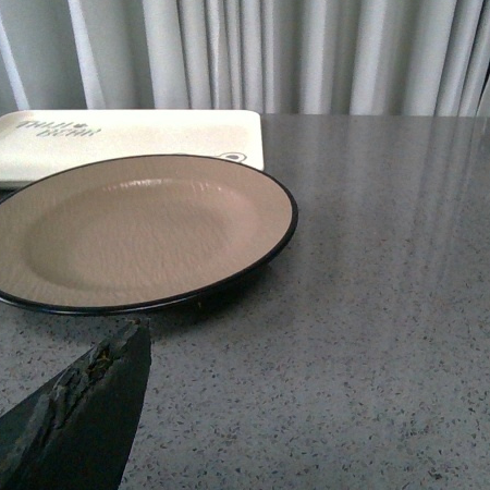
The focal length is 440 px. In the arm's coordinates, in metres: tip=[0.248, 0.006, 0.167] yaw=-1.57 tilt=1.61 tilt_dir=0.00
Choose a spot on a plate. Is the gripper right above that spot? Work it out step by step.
Plate: at (138, 233)
Where the gripper would land: below the image
Gap right in the image ~ -0.120 m
Gap up in the image ~ 0.222 m
Image right, in the arm's axes = (cos(yaw), sin(yaw)) = (cos(-1.57), sin(-1.57)) = (0.001, -1.000)
Image up, in the arm's axes = (-sin(yaw), cos(yaw)) = (1.000, 0.001)
Move = gap right * image right + gap up * image up = -0.120 * (0.001, -1.000) + 0.222 * (1.000, 0.001) = (0.222, 0.120) m
Target = tip + move = (0.248, 0.006) + (0.222, 0.120) = (0.470, 0.126) m
Distance to move = sqrt(0.222**2 + 0.120**2) = 0.252 m
Lined up (within 0.02 m)? 0.252 >= 0.02, so no
